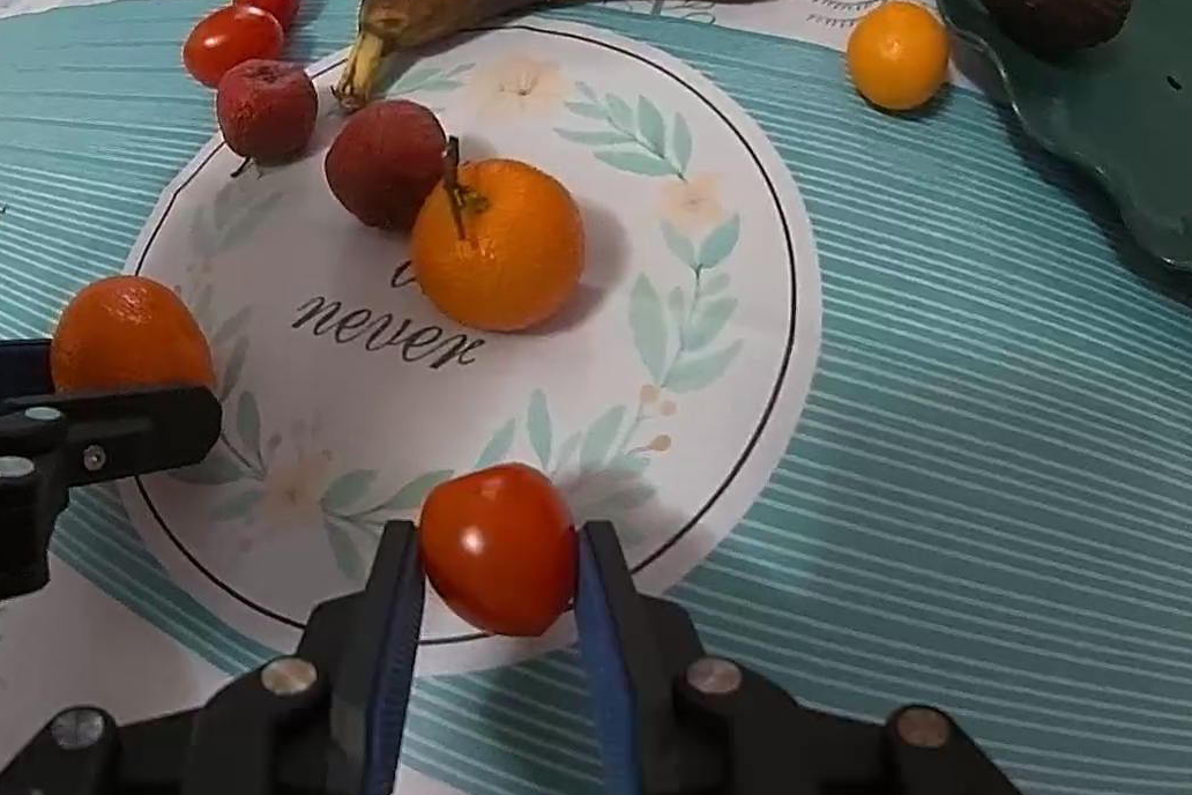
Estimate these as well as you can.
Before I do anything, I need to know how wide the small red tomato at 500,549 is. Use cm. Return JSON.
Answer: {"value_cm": 2.5}
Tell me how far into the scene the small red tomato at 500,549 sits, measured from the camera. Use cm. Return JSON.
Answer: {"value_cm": 10.7}
